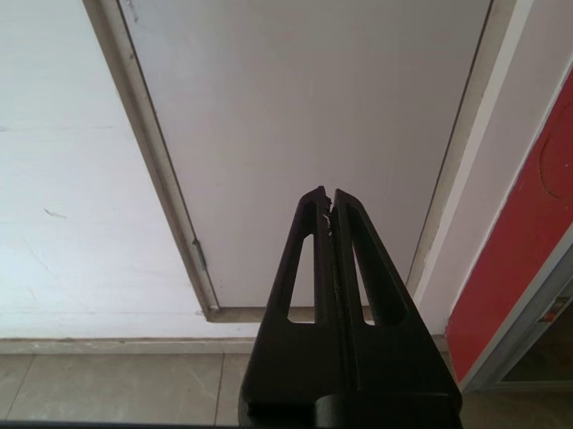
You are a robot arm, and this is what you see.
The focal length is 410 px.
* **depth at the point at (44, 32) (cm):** 56.1
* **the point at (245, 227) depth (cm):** 88.1
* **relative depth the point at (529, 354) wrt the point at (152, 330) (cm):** -32.5
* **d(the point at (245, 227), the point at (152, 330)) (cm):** 50.0
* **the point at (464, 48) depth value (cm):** 59.1
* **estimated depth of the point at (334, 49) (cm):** 59.7
